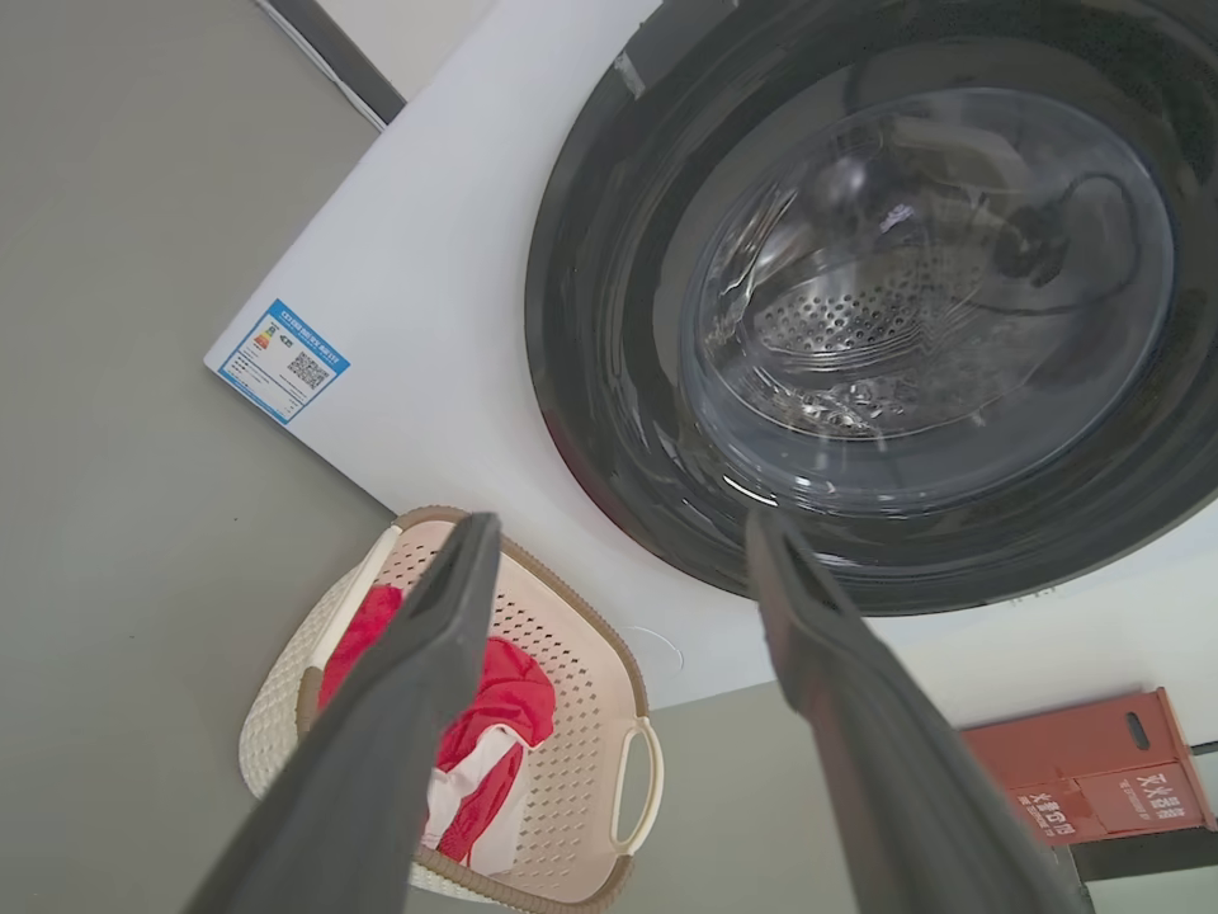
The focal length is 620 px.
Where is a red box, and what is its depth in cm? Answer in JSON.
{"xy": [1093, 774], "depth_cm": 123.0}
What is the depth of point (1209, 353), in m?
0.36
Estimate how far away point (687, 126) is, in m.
0.33
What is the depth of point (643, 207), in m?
0.36
